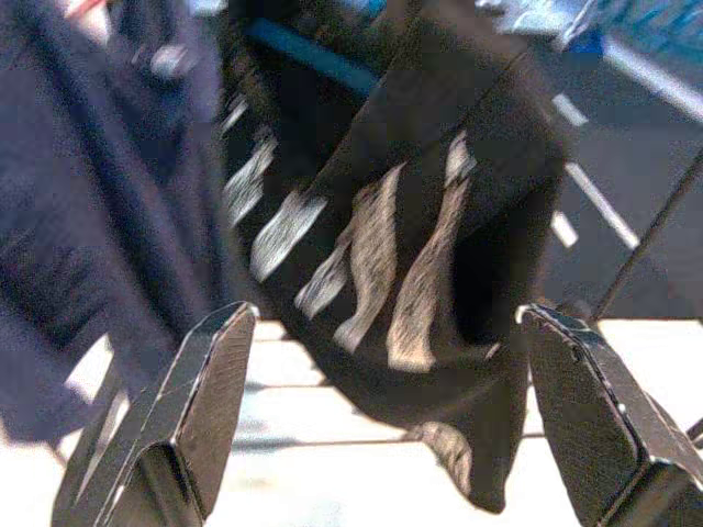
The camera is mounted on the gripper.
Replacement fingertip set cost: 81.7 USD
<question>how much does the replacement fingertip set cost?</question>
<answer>The replacement fingertip set costs 81.7 USD.</answer>
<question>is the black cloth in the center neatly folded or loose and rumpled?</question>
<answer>loose and rumpled</answer>
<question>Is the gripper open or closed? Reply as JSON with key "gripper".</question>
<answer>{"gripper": "open"}</answer>
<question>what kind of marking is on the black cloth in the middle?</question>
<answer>pale, irregular streaks</answer>
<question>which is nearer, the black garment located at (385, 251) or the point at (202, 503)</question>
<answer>That would be the point at (202, 503).</answer>
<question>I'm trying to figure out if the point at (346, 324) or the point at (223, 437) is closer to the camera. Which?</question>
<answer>The point at (223, 437) is the nearer one.</answer>
